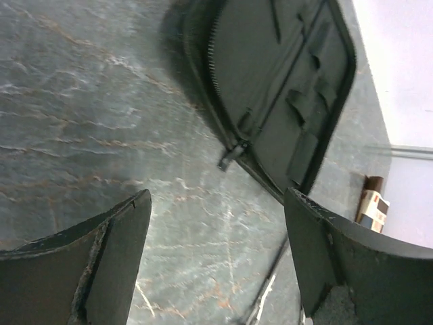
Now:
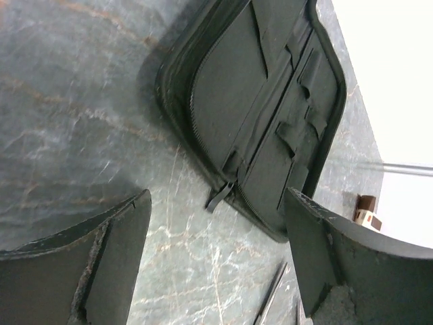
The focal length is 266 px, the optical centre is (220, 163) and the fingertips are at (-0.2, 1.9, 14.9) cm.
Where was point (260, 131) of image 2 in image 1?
[272, 95]
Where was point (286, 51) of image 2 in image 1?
[298, 19]
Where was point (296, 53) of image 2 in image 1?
[308, 23]
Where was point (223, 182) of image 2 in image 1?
[236, 142]
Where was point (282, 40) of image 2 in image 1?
[295, 7]
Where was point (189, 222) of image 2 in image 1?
[204, 177]
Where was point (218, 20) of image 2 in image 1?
out of view
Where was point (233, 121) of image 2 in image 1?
[248, 82]
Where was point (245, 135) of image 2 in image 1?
[258, 98]
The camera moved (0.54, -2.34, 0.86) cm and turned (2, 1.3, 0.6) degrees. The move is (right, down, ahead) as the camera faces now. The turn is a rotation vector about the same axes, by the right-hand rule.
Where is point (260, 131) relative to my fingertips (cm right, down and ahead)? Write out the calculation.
Match in image 1: (272, 95)
Lens distortion: small
Corrected for the turn = (272, 95) rotated by (-2, -1.3, -0.6) degrees = (265, 105)
Shift in y = 105 − 131 = -26 px
Pixels from centre = 105 − 163 = -58 px
Depth = (focal length × move down − pixels from centre × move ahead) ÷ shift = (266 × (-2.34) − (-58) × 0.86) ÷ (-26) = (-622.44 − (-49.88)) ÷ (-26) = -572.56 ÷ (-26) = 22.0 cm
Right of the camera = (x − centre x) × depth ÷ focal length = (260 − 220) × 22.0 ÷ 266 = 3.3 cm
Down from the camera = (y − centre y) × depth ÷ focal length = (131 − 163) × 22.0 ÷ 266 = -2.6 cm
From the fingertips = (right, down, depth) − fingertips = (3.3, -2.6, 22.0) − (-0.2, 1.9, 14.9) = (3.5, -4.5, 7.1) cm
If I closed now, would that point be between the fingertips? no
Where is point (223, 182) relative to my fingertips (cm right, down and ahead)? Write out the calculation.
Match in image 1: (236, 142)
Lens distortion: small
Corrected for the turn = (236, 142) rotated by (-2, -1.3, -0.6) degrees = (230, 151)
Shift in y = 151 − 182 = -31 px
Pixels from centre = 151 − 163 = -12 px
Depth = (focal length × move down − pixels from centre × move ahead) ÷ shift = (266 × (-2.34) − (-12) × 0.86) ÷ (-31) = (-622.44 − (-10.32)) ÷ (-31) = -612.12 ÷ (-31) = 19.7 cm
Right of the camera = (x − centre x) × depth ÷ focal length = (223 − 220) × 19.7 ÷ 266 = 0.2 cm
Down from the camera = (y − centre y) × depth ÷ focal length = (182 − 163) × 19.7 ÷ 266 = 1.4 cm
From the fingertips = (right, down, depth) − fingertips = (0.2, 1.4, 19.7) − (-0.2, 1.9, 14.9) = (0.4, -0.5, 4.8) cm
If I closed now, would that point be between the fingertips? no
